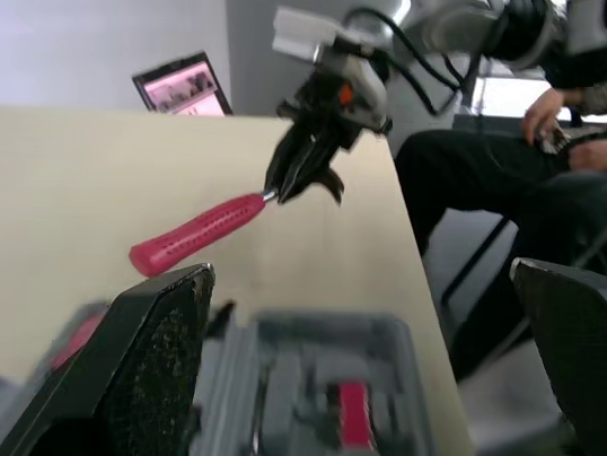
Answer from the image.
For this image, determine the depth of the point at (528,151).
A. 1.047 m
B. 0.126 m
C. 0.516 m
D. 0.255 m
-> A. 1.047 m
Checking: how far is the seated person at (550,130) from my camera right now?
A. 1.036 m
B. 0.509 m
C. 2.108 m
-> A. 1.036 m
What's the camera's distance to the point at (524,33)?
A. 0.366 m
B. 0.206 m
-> A. 0.366 m
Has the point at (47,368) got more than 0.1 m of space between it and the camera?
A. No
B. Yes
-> B. Yes
